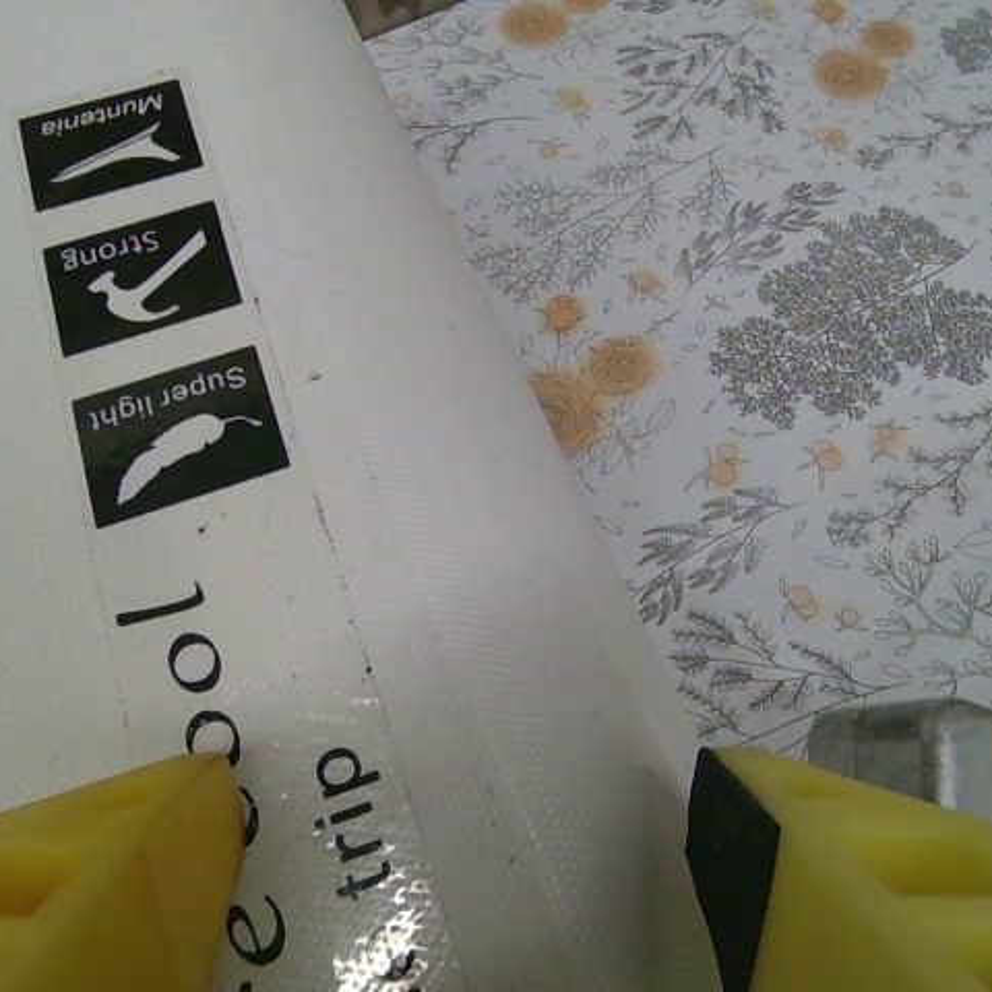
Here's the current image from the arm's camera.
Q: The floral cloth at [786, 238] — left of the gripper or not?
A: no
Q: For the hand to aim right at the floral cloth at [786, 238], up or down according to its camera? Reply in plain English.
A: In this camera frame, the fingers aim at the floral cloth at [786, 238] once they move up.
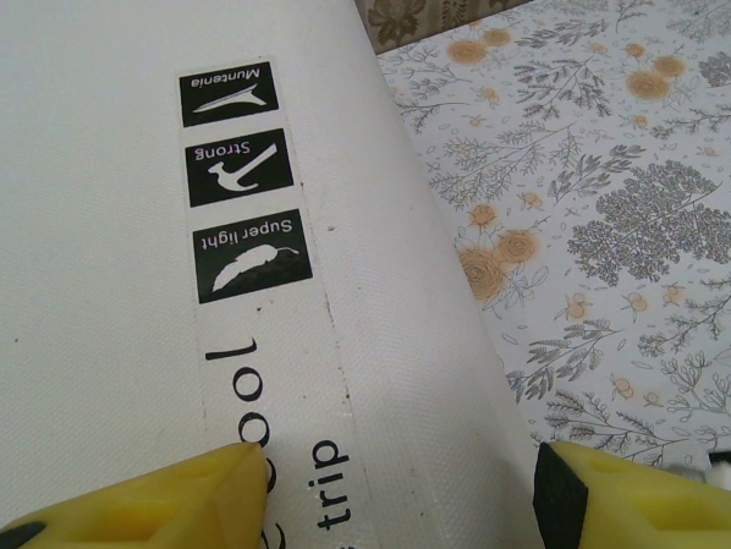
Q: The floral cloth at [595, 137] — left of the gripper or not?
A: no
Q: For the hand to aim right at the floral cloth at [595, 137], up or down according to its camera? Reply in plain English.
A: In this camera frame, the fingers aim at the floral cloth at [595, 137] once they move up.
